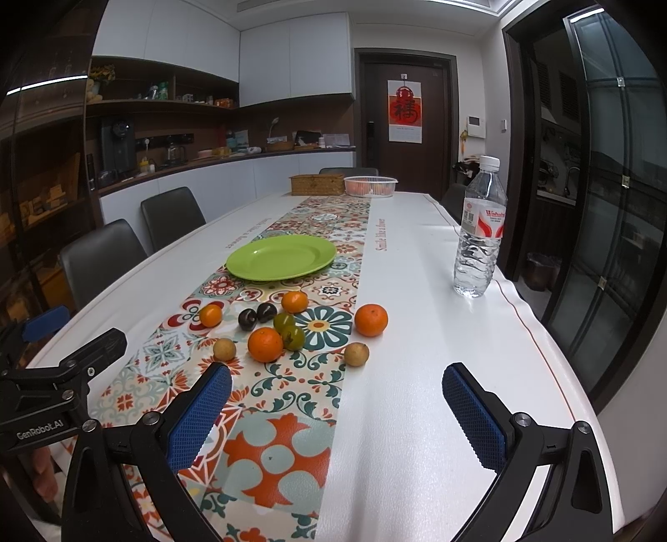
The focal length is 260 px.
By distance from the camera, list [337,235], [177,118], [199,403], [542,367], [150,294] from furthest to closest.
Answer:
[177,118] > [337,235] > [150,294] > [542,367] > [199,403]

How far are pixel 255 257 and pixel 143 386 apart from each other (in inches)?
13.75

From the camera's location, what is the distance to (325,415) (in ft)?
0.702

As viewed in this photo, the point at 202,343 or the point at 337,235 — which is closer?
the point at 202,343

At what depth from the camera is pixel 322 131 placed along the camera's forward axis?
2.061 metres

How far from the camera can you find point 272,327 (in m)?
0.328

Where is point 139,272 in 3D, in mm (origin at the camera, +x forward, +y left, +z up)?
(508, 499, 38)

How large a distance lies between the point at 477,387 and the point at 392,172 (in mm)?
2595

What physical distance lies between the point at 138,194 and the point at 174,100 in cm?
85.9

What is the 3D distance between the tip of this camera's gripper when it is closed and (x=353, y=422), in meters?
0.116

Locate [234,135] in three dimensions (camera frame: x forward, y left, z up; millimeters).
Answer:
(2136, 1048, 1540)

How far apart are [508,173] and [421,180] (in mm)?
965

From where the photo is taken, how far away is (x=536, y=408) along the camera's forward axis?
0.188 m

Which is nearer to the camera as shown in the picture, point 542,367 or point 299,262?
point 542,367

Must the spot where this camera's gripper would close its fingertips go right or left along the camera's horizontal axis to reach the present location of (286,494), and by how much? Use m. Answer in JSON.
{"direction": "left", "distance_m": 0.040}

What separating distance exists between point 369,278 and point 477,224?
0.201 metres

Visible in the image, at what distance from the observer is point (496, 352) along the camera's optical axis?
270 millimetres

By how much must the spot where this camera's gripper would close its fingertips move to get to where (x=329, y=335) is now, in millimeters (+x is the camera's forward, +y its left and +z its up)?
(184, 11, -23)

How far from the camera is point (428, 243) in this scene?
593 mm

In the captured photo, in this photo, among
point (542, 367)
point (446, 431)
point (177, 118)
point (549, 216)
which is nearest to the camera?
point (446, 431)

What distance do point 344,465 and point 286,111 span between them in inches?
102.62

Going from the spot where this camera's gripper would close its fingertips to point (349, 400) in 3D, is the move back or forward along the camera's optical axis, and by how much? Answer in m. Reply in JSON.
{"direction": "forward", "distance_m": 0.099}

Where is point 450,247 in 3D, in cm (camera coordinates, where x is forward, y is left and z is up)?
(56.8, -27.0, 9.4)

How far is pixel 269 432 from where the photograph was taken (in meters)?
0.196

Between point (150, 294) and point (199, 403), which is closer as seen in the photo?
point (199, 403)

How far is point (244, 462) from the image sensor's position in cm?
16.7

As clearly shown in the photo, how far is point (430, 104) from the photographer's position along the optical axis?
75.77 inches
